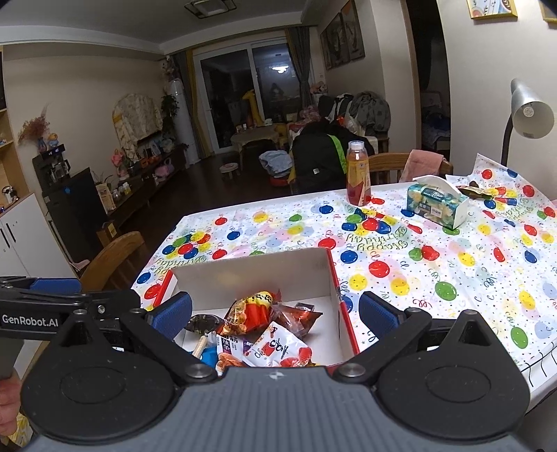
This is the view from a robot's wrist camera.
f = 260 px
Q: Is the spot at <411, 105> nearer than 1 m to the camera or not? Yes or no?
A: No.
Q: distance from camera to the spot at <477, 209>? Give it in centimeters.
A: 56.8 cm.
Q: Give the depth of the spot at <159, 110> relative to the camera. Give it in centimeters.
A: 400.9 cm.
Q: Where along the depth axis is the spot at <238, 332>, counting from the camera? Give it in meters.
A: 0.381 m.
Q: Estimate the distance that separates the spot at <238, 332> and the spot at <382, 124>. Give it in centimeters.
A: 222.3 cm.
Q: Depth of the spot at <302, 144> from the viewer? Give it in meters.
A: 2.099 m.
